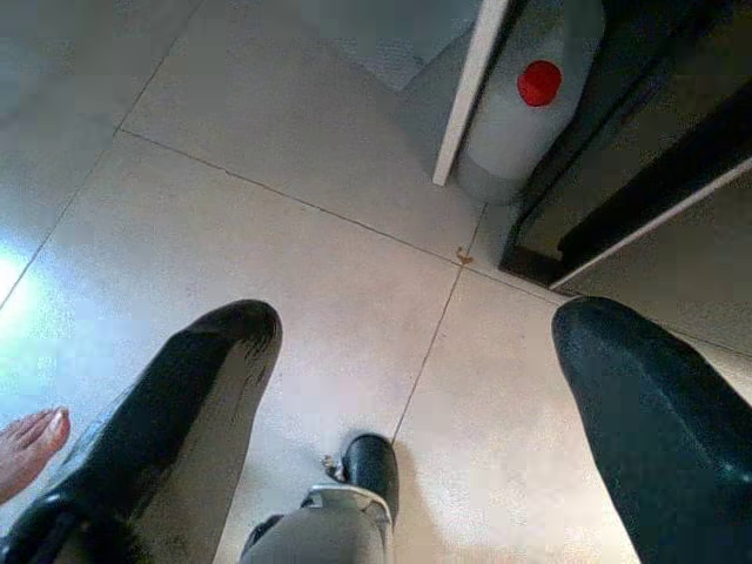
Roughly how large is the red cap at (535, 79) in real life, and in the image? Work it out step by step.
Real size ≈ 4.3 cm
Edges: (524, 68), (554, 98)
Size in pixels = √((554 - 524)² + (98 - 68)²) = 42 px
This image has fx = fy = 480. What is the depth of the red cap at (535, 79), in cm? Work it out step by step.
Depth = focal length · real size / size in pixels = 480 · 4.3 / 42 = 49.1 cm
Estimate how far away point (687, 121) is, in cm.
33.7
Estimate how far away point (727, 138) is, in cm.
32.7
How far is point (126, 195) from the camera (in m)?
0.698
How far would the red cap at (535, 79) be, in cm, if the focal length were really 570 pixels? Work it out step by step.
Depth = focal length · real size / size in pixels = 570 · 4.3 / 42 = 58.4 cm
